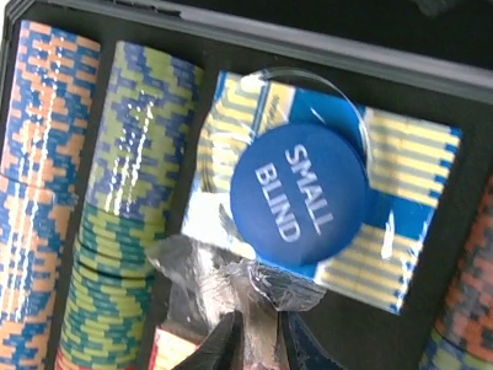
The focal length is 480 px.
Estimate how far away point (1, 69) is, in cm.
22.8
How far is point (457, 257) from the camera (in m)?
0.166
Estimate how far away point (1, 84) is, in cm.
22.8
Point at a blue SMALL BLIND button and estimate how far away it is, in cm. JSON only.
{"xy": [300, 177], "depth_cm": 16.0}
